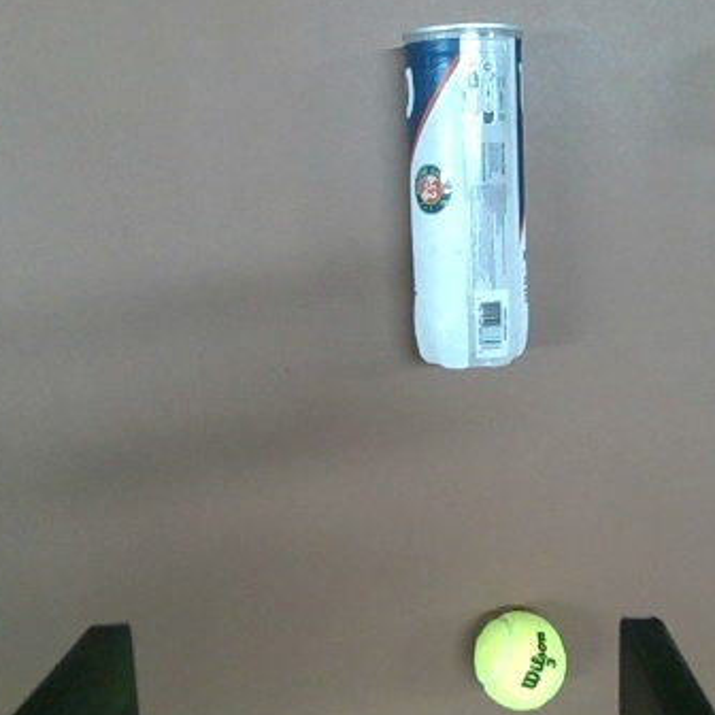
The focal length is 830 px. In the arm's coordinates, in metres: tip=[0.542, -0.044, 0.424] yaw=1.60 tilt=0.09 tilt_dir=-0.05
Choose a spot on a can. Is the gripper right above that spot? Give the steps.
Can: pixel (462, 69)
Where the gripper would land: (413, 309)
Error right in the picture ≈ 0.032 m
Error up in the picture ≈ 0.145 m
Picture right, in the arm's axes = (cos(yaw), sin(yaw)) = (cos(1.60), sin(1.60)) = (-0.029, 1.000)
Picture up, in the arm's axes = (-sin(yaw), cos(yaw)) = (-1.000, -0.029)
Move = error right * picture right + error up * picture up = 0.032 * (-0.029, 1.000) + 0.145 * (-1.000, -0.029) = (-0.146, 0.028) m
Target = tip + move = (0.542, -0.044) + (-0.146, 0.028) = (0.396, -0.016) m
Distance to move = sqrt((-0.146)^2 + 0.028^2) = 0.149 m
Lined up (within 0.02 m)? 0.149 >= 0.02, so no
